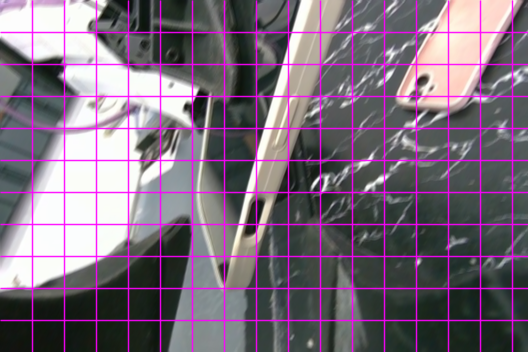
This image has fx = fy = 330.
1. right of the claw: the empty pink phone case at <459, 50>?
yes
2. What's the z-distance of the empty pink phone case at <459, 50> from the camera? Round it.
0.34 m
